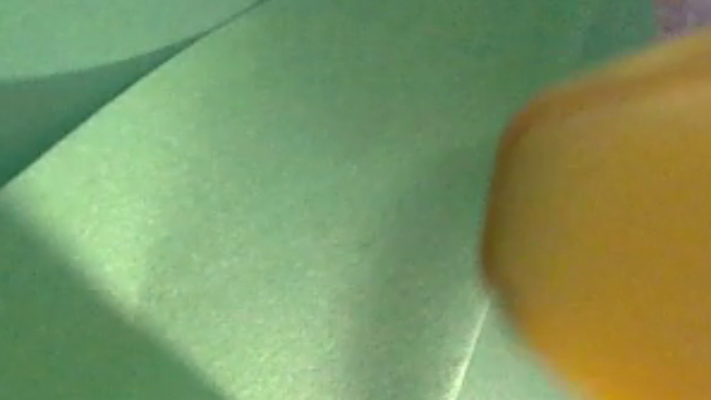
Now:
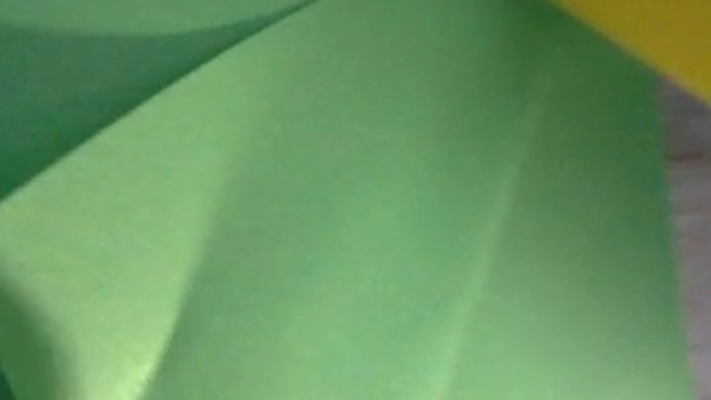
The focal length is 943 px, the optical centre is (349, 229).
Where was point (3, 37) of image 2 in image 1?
out of view
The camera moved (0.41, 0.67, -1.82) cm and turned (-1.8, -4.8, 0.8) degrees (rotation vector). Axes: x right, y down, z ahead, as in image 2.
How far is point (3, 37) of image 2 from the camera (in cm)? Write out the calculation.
Match in image 1: out of view, so can't triangulate
Depth by eye ≈ 7.6 cm
